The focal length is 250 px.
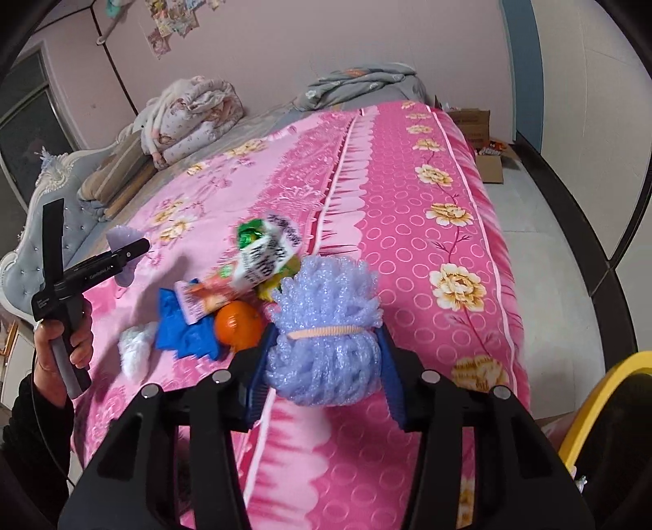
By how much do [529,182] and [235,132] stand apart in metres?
1.698

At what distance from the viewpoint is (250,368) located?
81 mm

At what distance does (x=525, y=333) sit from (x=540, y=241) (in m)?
0.453

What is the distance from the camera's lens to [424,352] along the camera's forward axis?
0.157 metres

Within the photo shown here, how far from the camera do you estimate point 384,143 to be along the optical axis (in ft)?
1.256

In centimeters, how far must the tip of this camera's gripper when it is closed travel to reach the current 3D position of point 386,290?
8.5

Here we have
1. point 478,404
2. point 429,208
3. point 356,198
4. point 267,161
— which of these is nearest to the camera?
point 478,404

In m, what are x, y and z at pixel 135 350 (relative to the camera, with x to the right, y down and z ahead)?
(-0.199, 0.089, 0.191)

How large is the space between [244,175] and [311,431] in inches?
18.53

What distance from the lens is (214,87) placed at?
3.943ft

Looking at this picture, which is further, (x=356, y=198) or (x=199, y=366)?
(x=356, y=198)

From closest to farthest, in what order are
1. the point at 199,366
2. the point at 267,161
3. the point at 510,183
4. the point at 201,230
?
the point at 199,366, the point at 201,230, the point at 267,161, the point at 510,183

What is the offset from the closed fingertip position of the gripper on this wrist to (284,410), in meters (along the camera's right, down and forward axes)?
(-0.031, 0.063, 0.019)

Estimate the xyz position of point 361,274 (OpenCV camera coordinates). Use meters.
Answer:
(0.016, 0.005, 0.117)

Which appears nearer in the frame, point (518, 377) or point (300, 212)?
point (518, 377)

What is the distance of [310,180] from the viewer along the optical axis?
1.177ft

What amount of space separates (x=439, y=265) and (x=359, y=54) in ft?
4.916

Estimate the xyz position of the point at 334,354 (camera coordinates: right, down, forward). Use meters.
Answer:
(0.003, 0.035, 0.094)

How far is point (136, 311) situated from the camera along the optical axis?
0.301m

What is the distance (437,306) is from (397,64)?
1.390 m

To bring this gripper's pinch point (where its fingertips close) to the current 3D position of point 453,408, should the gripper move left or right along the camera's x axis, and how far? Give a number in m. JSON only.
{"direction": "right", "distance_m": 0.036}

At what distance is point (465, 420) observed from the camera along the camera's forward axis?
61mm

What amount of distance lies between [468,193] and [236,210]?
0.335 meters

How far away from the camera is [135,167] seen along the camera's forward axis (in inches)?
47.96

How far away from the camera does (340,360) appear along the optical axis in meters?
0.093

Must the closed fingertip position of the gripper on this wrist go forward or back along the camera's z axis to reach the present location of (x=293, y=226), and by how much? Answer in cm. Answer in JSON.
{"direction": "forward", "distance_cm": 5.4}

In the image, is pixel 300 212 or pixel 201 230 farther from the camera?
pixel 201 230
